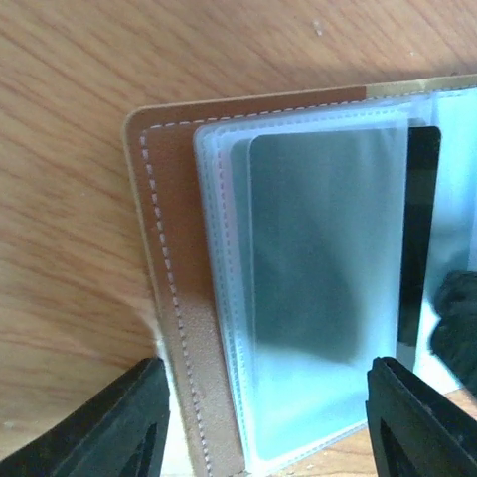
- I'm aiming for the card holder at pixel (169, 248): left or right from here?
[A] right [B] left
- [B] left
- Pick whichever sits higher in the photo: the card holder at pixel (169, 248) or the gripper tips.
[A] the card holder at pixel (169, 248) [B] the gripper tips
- [A] the card holder at pixel (169, 248)
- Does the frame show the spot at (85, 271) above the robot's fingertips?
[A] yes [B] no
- [A] yes
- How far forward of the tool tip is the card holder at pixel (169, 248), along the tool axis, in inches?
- 0.3 in
